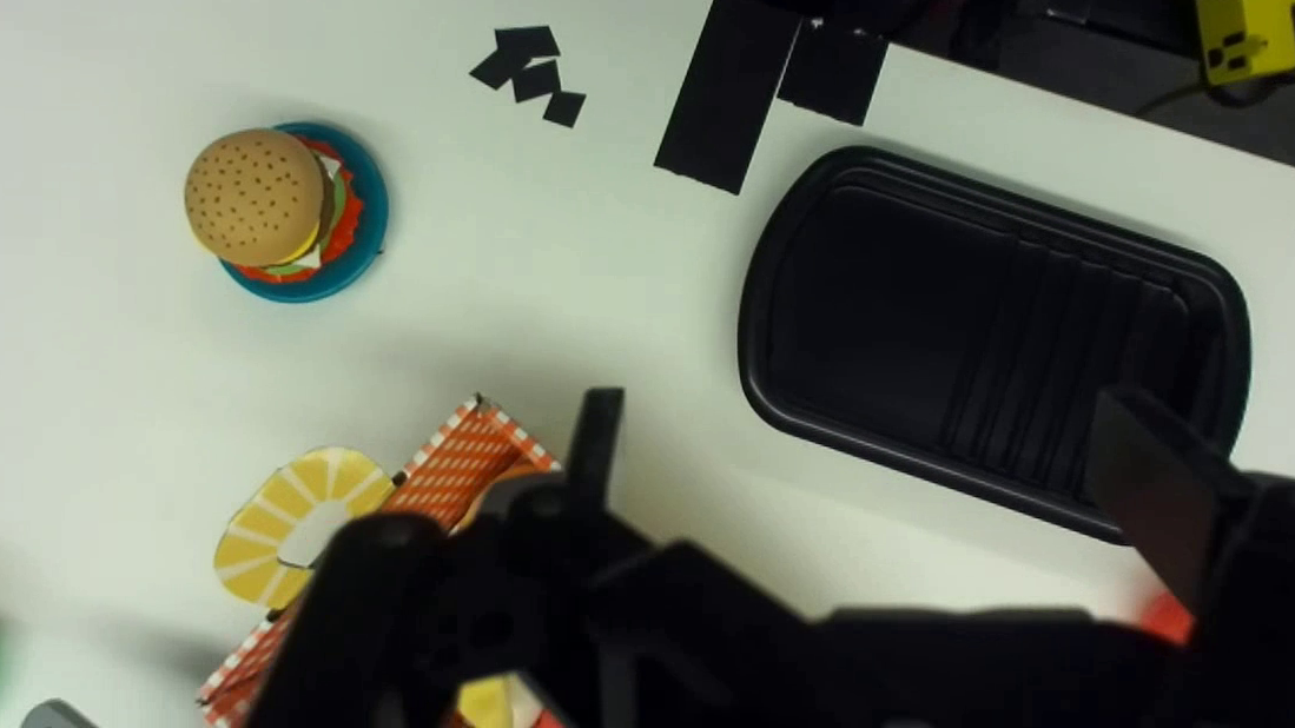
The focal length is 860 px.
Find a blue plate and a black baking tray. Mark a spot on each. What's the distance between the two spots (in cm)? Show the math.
Blue plate: pixel (367, 233), depth ~ 47.3 cm
Black baking tray: pixel (896, 316), depth ~ 46.8 cm
Gap in the image plane ~ 29.1 cm
Depth gap = 47.3 - 46.8 = 0.5 cm
Total distance = sqrt(gap in the image plane**2 + depth gap**2) = sqrt(29.1**2 + 0.5**2) = 29.1 cm
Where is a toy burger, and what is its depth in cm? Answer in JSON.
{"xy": [253, 194], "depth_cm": 41.9}
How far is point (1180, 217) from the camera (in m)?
0.467
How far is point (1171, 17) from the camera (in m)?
0.487
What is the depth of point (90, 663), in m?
0.478
